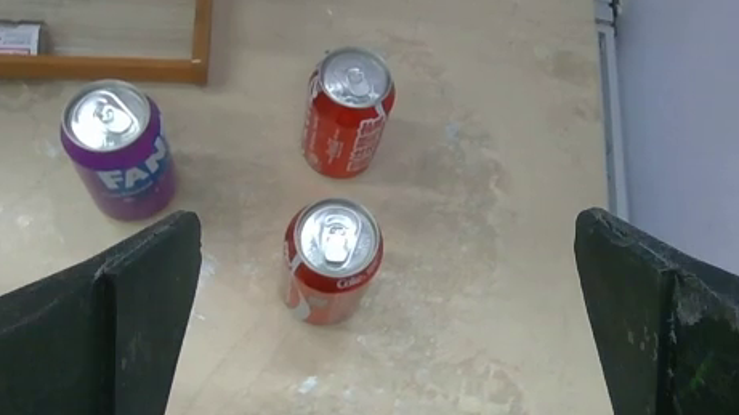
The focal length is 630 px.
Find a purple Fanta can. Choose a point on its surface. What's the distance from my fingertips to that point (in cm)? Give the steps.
Where the fingertips would meet: pixel (387, 221), depth ≈ 15.0 cm
Purple Fanta can: pixel (113, 138), depth ≈ 40.3 cm
Ahead = object depth - fingertip depth = 40.3 - 15.0 = 25.3 cm
Right of the fingertips ≈ -17.8 cm
Down from the fingertips ≈ -2.6 cm
Distance = √(ahead² + right² + down²) = √(25.3² + (-17.8)² + (-2.6)²) = 31.0 cm
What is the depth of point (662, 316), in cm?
10.2
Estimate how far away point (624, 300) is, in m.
0.12
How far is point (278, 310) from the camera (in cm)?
48.6
